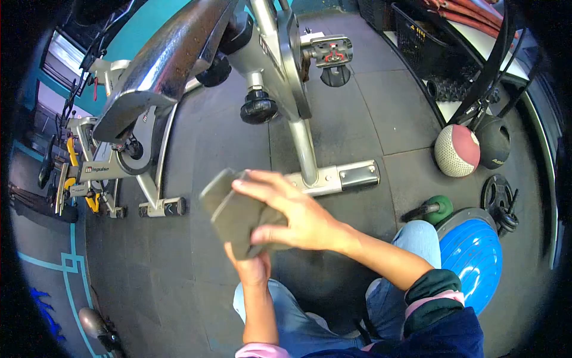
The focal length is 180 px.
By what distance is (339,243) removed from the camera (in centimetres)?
23.8

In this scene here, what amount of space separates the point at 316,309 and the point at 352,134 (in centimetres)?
77.6

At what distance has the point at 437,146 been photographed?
0.545 m

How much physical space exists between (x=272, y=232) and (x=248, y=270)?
2.56 inches

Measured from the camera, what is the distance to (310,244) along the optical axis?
0.233 metres

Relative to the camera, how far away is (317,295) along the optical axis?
62.6cm

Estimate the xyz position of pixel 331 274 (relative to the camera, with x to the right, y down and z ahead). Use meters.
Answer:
(0.160, 0.363, 0.615)

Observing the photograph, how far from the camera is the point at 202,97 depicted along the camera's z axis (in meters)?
1.179

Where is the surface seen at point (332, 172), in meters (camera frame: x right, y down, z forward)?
(0.160, -0.024, 0.667)

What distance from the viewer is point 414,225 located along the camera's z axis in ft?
1.189

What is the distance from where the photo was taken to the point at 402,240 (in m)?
0.362

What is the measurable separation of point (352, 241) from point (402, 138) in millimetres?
701

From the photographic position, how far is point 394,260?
0.240 metres

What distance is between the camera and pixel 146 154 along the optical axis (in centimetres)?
86.2

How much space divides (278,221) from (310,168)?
0.430m

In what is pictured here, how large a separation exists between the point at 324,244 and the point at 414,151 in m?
0.731

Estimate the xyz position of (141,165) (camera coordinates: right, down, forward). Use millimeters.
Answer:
(-872, -81, 826)

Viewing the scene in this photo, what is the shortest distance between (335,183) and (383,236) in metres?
0.294
